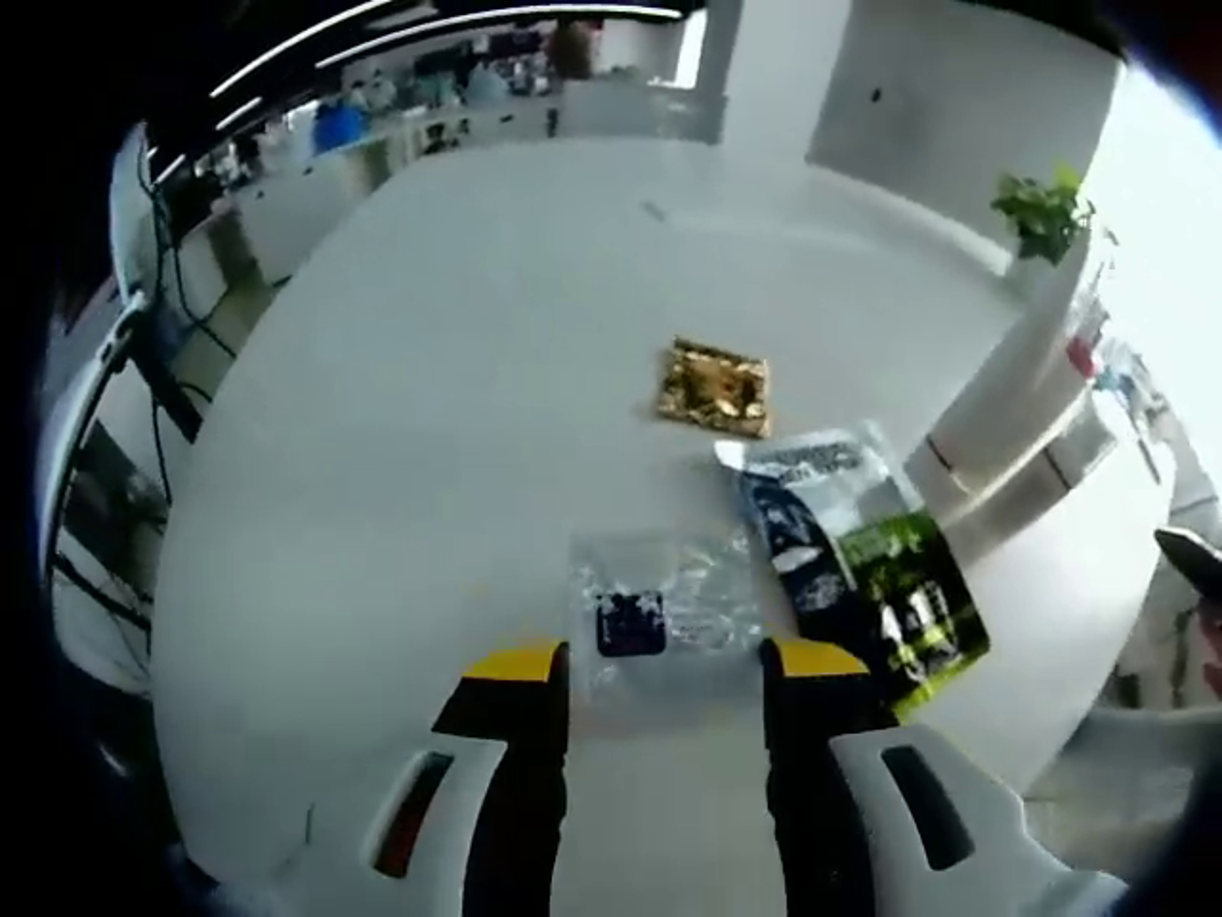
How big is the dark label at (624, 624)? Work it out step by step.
Actual span ≈ 2.2 cm
Endpoints: (597, 626), (666, 622)
Apparent span = √((666 - 597)² + (626 - 622)²) = 69 px
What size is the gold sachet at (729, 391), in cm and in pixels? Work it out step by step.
Actual span ≈ 6.4 cm
Endpoints: (661, 376), (769, 401)
Apparent span = √((769 - 661)² + (401 - 376)²) = 111 px
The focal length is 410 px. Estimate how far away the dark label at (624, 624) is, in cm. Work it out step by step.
Depth = focal length × actual span / apparent span = 410 × 2.2 / 69 = 13.1 cm
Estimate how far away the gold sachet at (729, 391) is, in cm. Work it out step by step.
Depth = focal length × actual span / apparent span = 410 × 6.4 / 111 = 23.6 cm
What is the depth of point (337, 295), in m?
0.266
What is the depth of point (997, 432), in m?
0.145
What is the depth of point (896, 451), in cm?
22.0
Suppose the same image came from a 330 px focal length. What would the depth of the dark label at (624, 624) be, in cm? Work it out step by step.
Depth = focal length × actual span / apparent span = 330 × 2.2 / 69 = 10.5 cm
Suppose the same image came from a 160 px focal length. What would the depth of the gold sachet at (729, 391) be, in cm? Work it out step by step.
Depth = focal length × actual span / apparent span = 160 × 6.4 / 111 = 9.2 cm
